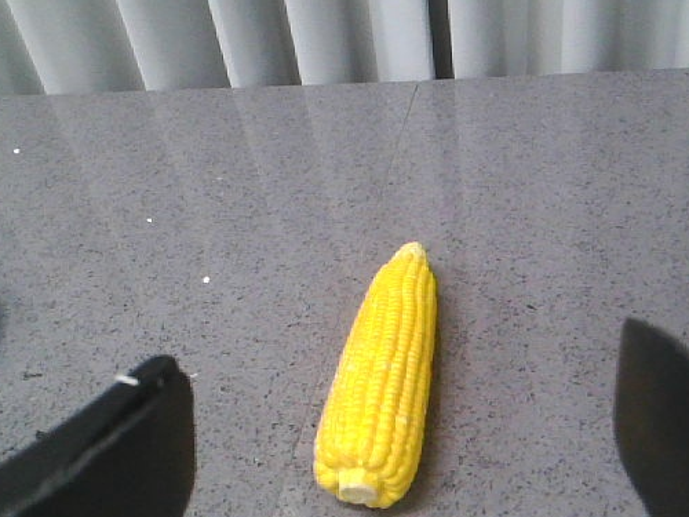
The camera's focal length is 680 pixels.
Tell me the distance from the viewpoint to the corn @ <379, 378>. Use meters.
0.335m
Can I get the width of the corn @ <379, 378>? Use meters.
0.049m
